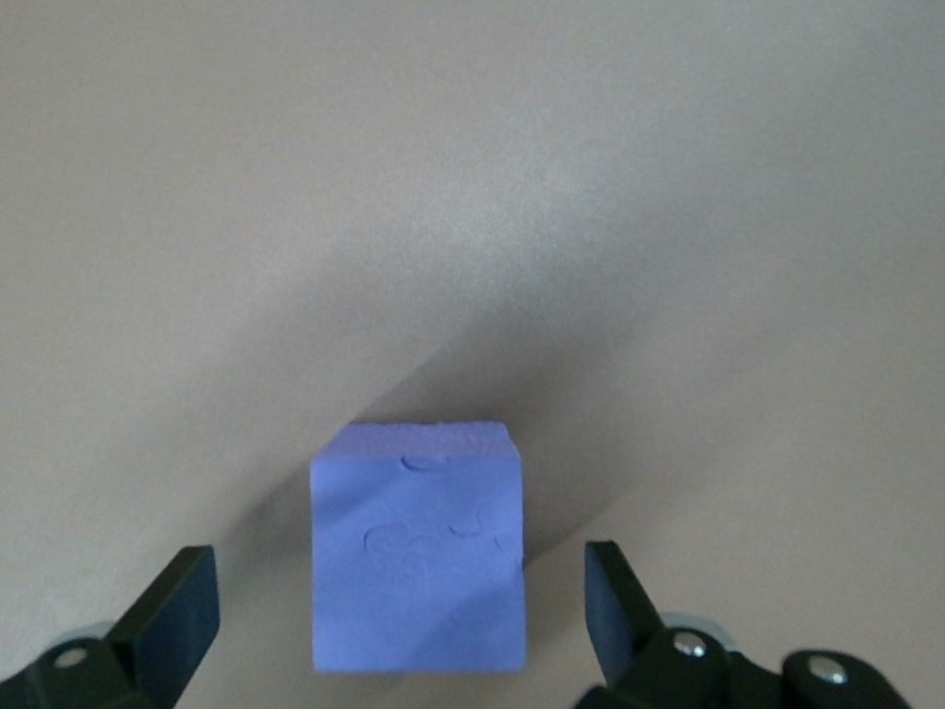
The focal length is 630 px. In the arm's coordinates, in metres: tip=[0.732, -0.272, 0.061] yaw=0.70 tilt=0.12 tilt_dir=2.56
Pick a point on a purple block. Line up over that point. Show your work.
Purple block: pixel (419, 547)
Where the gripper would land: (406, 537)
Error right in the image: about 0.004 m
Error up in the image: about -0.003 m
Image right, in the arm's axes = (cos(yaw), sin(yaw)) = (cos(0.70), sin(0.70)) = (0.765, 0.644)
Image up, in the arm's axes = (-sin(yaw), cos(yaw)) = (-0.644, 0.765)
Move = error right * image right + error up * image up = 0.004 * (0.765, 0.644) + (-0.003) * (-0.644, 0.765) = (0.005, 0.000) m
Goal = tip + move = (0.732, -0.272) + (0.005, 0.000) = (0.737, -0.272) m
Length of the move = sqrt(0.005^2 + 0.000^2) = 0.005 m
Already lined up (within 0.02 m)? 0.005 < 0.02, so yes
